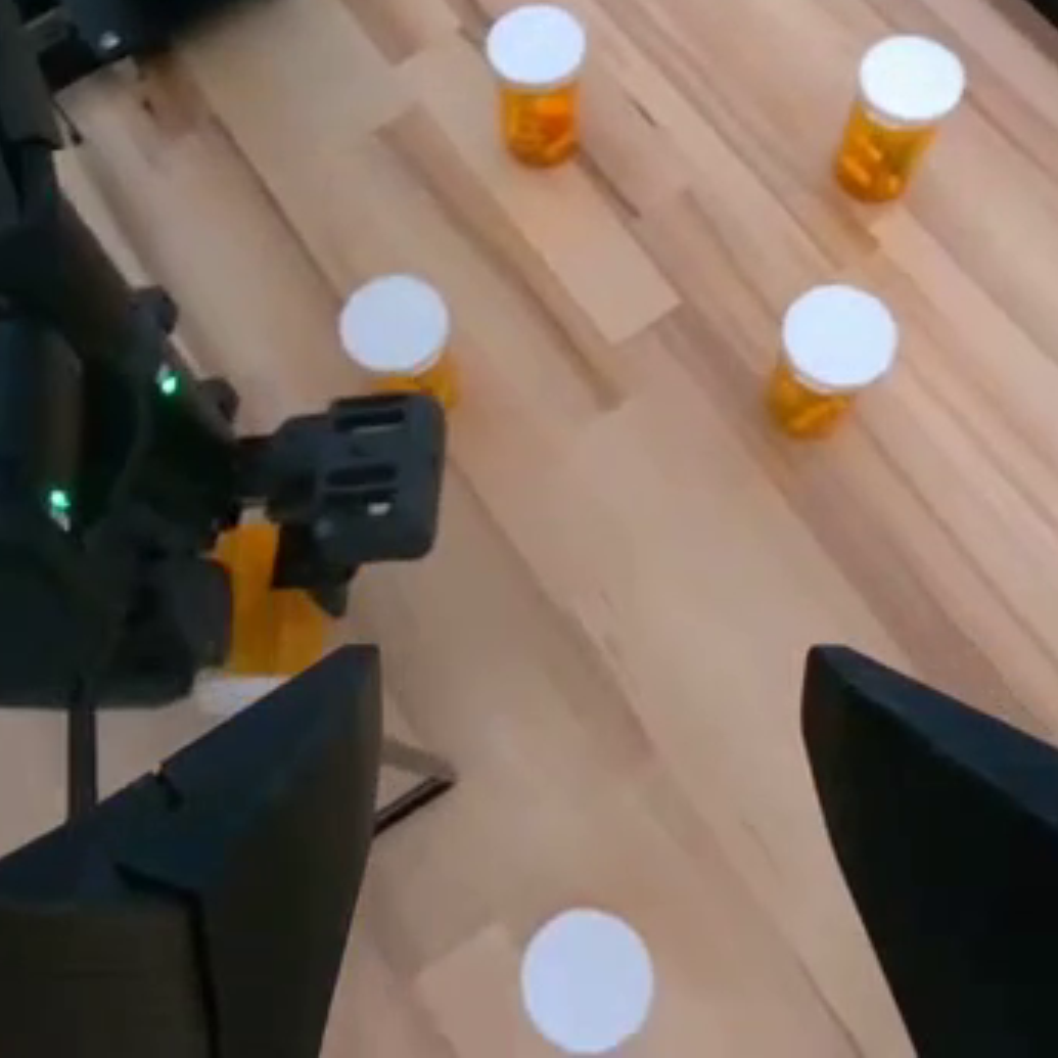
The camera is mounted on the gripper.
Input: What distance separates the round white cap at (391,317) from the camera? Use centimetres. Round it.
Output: 42 centimetres
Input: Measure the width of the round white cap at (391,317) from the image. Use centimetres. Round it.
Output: 5 centimetres
